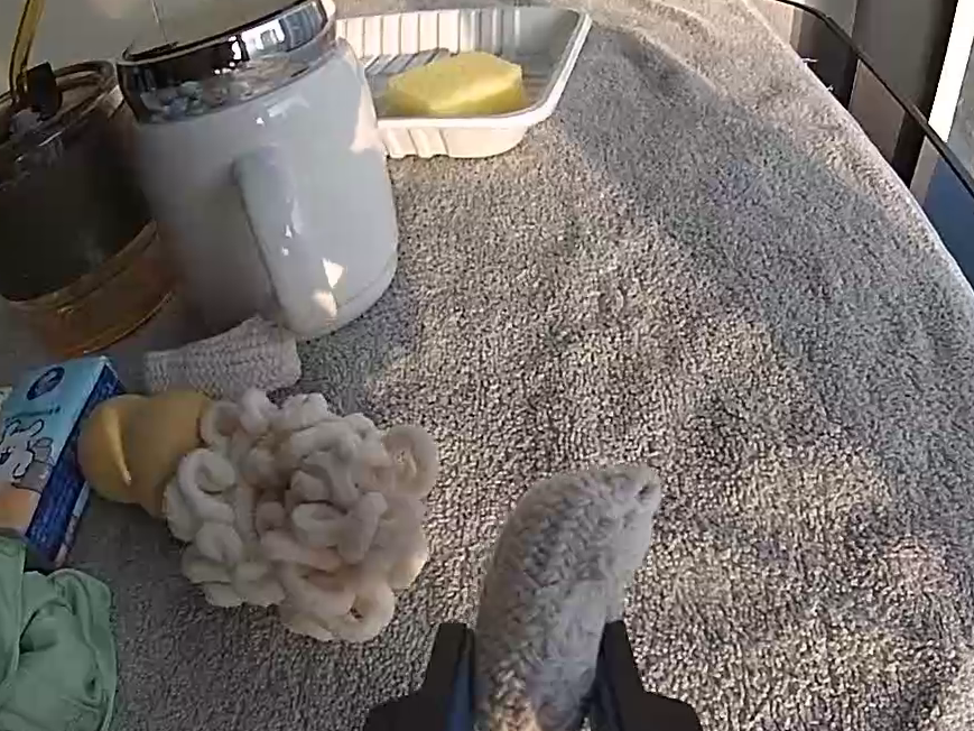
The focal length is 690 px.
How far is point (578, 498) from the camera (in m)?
0.11
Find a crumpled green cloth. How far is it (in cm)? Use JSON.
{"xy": [0, 656], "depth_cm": 12.6}
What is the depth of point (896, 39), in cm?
56.9
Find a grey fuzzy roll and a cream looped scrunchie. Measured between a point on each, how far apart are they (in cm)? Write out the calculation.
Grey fuzzy roll: at (566, 600), depth ≈ 10.8 cm
Cream looped scrunchie: at (303, 521), depth ≈ 15.5 cm
Gap across the image ≈ 5.9 cm
Depth gap = 15.5 - 10.8 = 4.7 cm
Distance = √(gap across the image² + depth gap²) = √(5.9² + 4.7²) = 7.5 cm
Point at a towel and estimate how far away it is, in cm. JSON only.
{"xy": [751, 387], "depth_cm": 22.2}
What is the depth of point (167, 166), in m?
0.18
